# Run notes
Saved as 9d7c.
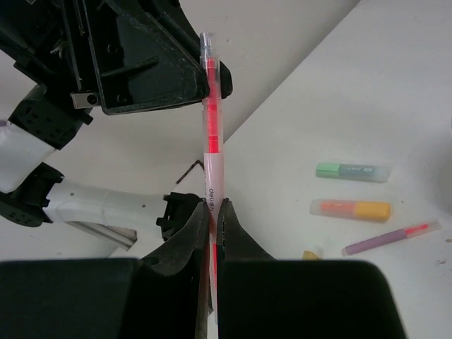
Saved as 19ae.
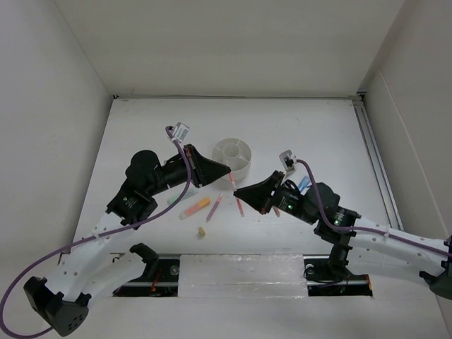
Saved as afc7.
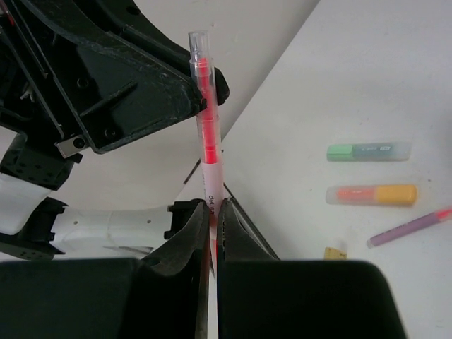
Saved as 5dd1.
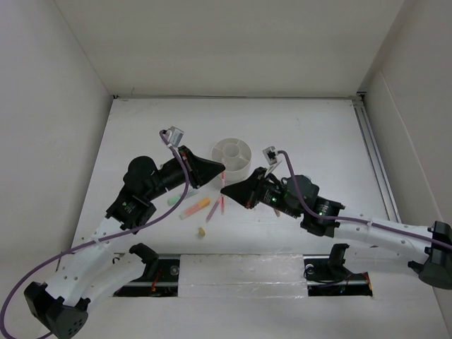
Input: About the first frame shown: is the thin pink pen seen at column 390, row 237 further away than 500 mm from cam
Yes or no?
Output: no
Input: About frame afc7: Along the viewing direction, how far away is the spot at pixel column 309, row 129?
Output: about 506 mm
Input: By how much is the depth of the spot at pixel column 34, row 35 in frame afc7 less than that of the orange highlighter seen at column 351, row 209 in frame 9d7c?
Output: 255 mm
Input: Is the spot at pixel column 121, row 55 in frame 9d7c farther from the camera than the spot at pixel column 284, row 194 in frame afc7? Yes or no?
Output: no
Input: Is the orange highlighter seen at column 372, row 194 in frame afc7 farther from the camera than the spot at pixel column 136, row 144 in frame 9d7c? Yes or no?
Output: no
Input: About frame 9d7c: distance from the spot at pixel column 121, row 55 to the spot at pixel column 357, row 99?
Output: about 470 mm
